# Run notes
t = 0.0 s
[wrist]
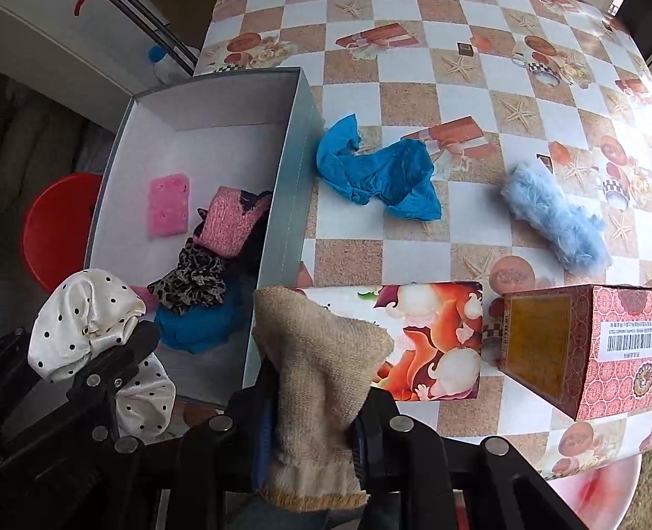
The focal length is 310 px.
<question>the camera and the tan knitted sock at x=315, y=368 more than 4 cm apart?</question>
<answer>yes</answer>
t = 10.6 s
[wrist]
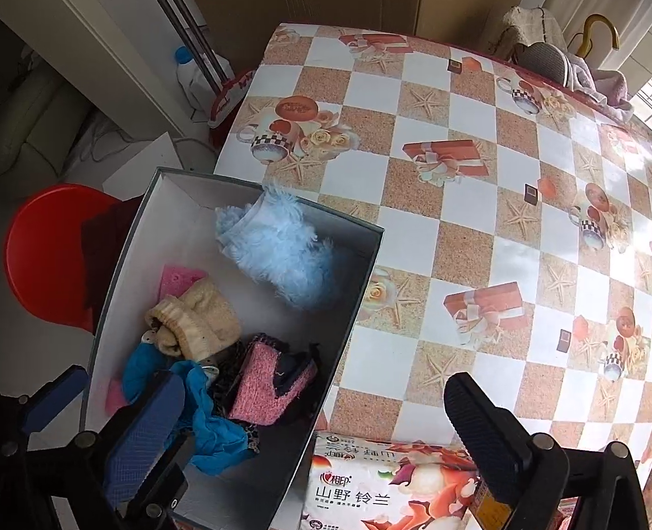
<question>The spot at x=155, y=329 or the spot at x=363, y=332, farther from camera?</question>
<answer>the spot at x=363, y=332</answer>
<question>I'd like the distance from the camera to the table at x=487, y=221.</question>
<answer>31.3 cm</answer>
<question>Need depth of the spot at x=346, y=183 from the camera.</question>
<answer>33.2 cm</answer>
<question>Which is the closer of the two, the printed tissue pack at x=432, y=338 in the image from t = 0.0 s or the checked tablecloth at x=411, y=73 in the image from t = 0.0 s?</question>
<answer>the printed tissue pack</answer>
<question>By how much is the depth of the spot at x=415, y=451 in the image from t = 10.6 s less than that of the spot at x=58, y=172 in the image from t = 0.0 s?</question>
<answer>65.9 cm</answer>
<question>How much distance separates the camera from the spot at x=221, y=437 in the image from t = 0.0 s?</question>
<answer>6.9 cm</answer>
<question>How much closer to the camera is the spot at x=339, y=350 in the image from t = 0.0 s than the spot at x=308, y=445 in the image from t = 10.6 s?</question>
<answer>18.0 cm</answer>
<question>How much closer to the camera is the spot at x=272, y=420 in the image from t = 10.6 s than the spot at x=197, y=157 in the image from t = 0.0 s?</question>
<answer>13.1 cm</answer>
